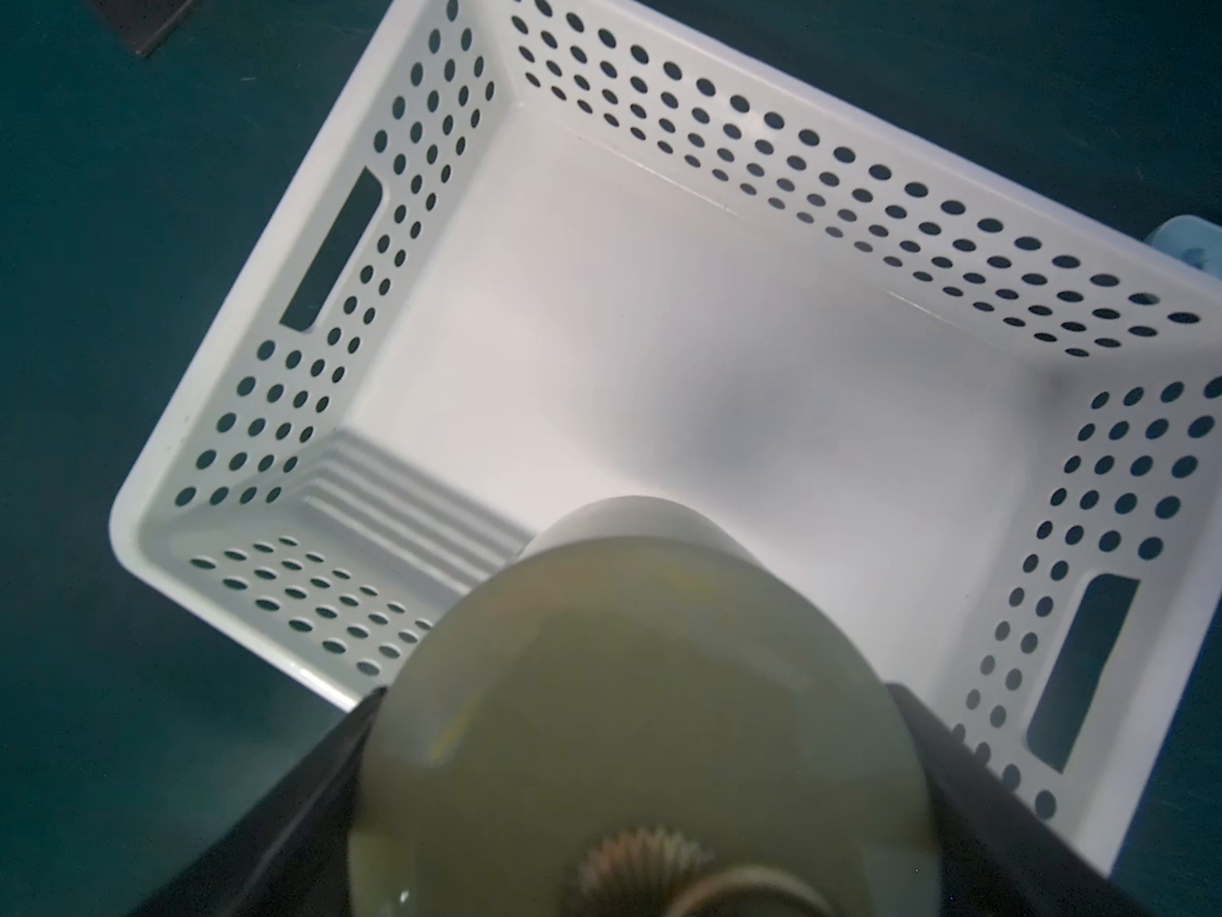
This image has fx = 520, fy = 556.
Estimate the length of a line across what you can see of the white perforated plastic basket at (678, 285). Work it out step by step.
Physical size ≈ 34.2 cm
Edges: (258, 245), (1183, 686)
Apparent size = √((1183 − 258)² + (686 − 245)²) = 1025 px
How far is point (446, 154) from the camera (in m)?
0.239
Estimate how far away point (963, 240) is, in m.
0.211
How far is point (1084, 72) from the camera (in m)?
0.268
